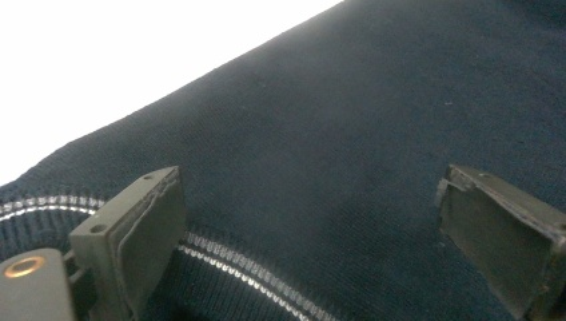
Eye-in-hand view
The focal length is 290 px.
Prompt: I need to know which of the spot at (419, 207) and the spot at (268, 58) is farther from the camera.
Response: The spot at (268, 58) is the farther one.

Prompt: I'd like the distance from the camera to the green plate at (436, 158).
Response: The camera can't see the green plate from here.

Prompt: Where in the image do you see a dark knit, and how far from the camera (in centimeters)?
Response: (334, 100), 17 cm

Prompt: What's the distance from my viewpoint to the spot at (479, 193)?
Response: Somewhere near 8 cm.

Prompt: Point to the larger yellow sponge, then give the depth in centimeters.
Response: The camera can't see the larger yellow sponge from here.

